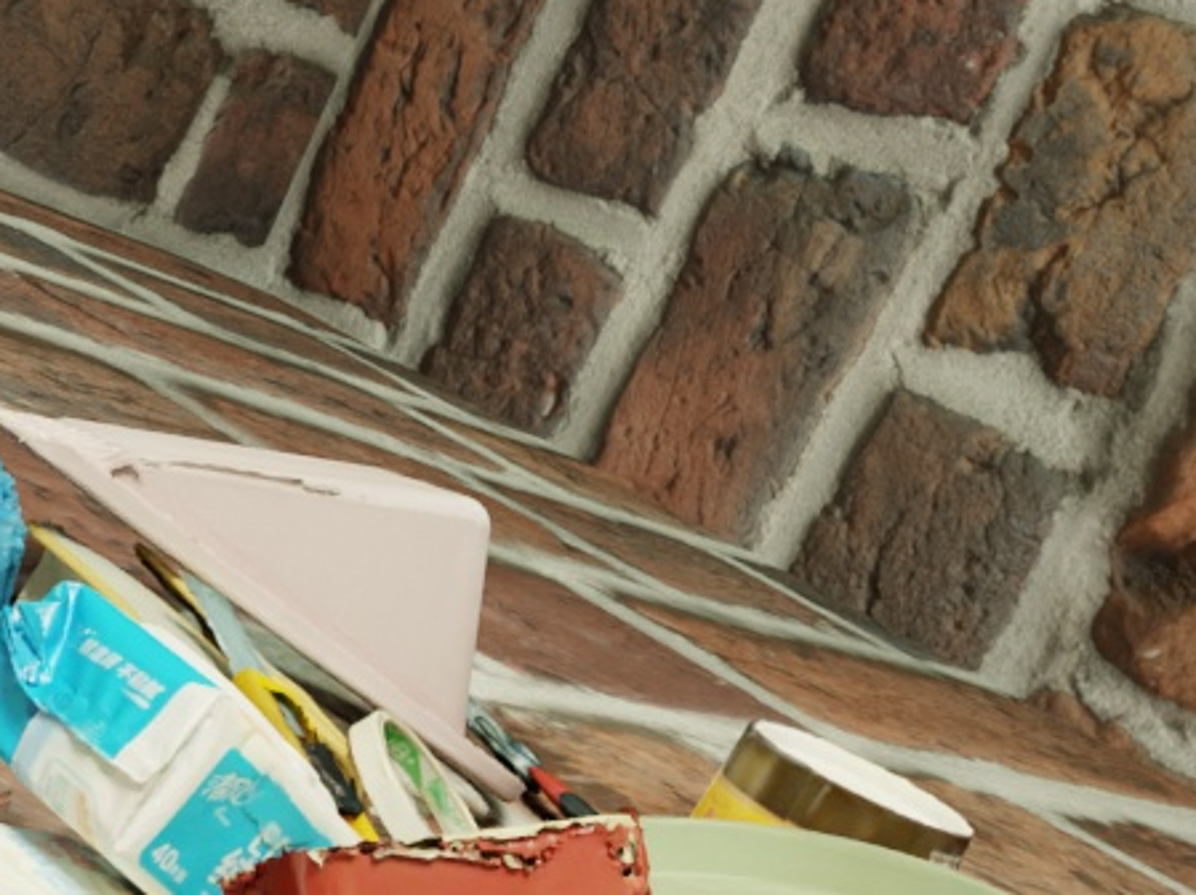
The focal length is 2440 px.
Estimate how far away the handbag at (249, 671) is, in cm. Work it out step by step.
Edges: (33, 524), (459, 816)
Actual span ≈ 20.8 cm
Span in the image = sqrt((459 - 33)^2 + (816 - 524)^2) = 516 px
Depth = focal length * actual span / span in the image = 2440 * 20.8 / 516 = 98.4 cm
